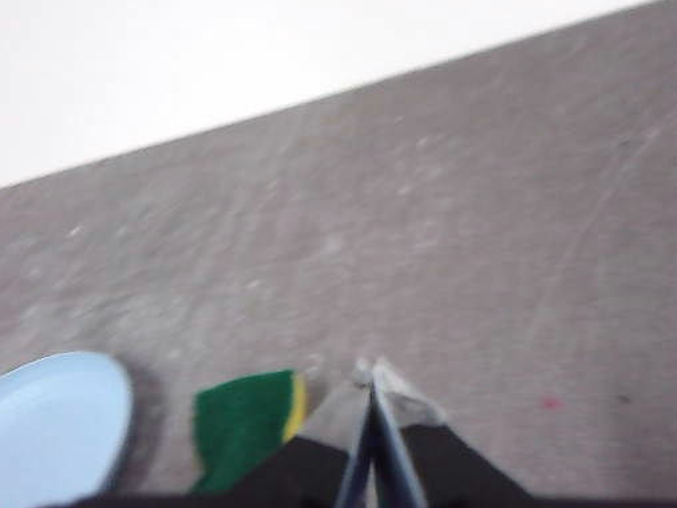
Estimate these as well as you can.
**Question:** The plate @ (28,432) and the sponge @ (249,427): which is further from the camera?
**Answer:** The plate

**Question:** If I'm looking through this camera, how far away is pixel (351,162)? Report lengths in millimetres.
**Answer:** 622 millimetres

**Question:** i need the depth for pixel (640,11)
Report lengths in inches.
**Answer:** 26.0 inches

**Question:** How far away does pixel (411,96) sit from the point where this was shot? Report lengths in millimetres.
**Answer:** 697 millimetres

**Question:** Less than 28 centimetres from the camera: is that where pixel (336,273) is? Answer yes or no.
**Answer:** No

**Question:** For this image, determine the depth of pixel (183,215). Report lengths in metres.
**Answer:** 0.663 metres

